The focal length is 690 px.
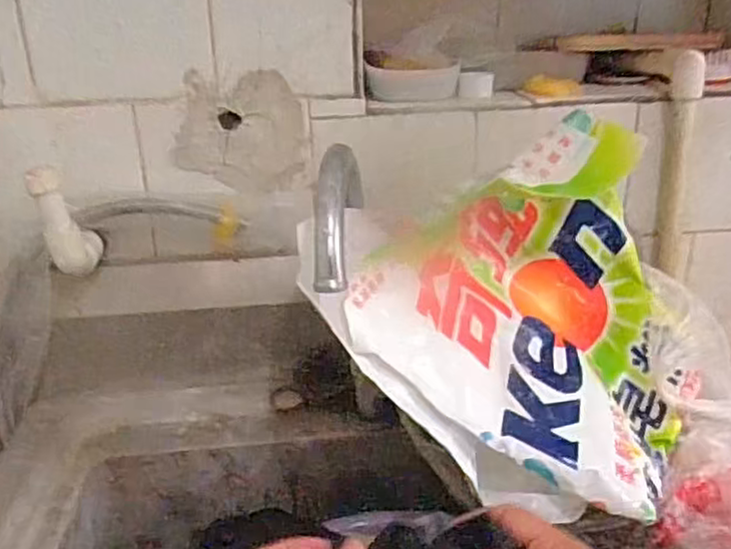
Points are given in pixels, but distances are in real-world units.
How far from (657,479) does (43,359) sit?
52.6 cm

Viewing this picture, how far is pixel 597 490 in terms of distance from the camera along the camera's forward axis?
1.558 ft

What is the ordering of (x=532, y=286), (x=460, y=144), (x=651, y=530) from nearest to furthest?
(x=651, y=530) → (x=532, y=286) → (x=460, y=144)

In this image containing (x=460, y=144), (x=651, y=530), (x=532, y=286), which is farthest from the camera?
(x=460, y=144)

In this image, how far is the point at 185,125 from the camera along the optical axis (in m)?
0.61

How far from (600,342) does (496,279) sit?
0.10 m

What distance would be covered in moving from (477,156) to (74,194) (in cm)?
36.6

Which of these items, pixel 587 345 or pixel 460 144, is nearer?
pixel 587 345

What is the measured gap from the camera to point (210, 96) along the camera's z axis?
60.1cm

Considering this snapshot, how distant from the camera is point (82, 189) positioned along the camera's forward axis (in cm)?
61.8

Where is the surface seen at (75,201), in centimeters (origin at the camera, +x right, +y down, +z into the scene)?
(-26.0, -6.5, 61.9)

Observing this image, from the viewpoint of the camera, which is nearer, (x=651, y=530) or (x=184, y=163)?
(x=651, y=530)

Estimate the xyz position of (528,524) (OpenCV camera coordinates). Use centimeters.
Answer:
(8.6, 13.3, 36.7)

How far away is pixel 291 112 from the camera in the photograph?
0.61 m

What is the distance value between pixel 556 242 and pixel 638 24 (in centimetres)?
30.6

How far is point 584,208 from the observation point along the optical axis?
567 mm

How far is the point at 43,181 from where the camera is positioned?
1.811 ft

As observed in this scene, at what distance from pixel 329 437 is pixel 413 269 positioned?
18.7 centimetres

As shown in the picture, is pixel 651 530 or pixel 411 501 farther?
pixel 411 501

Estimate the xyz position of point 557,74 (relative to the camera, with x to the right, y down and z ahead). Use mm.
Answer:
(187, -195, 676)

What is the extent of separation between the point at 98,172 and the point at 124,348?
6.43 inches

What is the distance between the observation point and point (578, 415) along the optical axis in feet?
1.68

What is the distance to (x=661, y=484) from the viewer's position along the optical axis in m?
0.51
